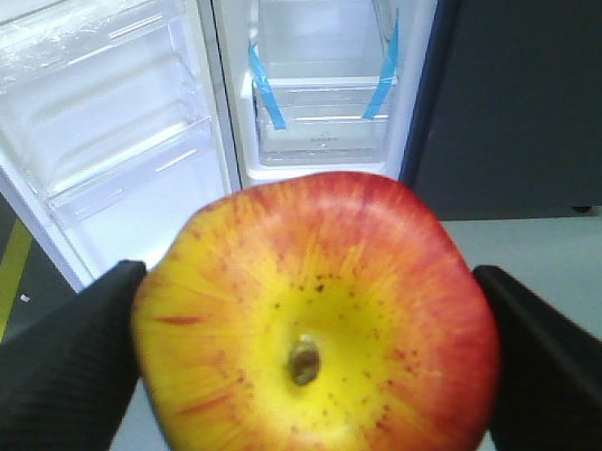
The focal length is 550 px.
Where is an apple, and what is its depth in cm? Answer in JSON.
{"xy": [314, 316], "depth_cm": 9.6}
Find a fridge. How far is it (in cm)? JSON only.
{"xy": [158, 64], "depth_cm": 82.4}
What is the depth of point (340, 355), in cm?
9.5
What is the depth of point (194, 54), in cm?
83.2
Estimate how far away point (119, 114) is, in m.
0.84
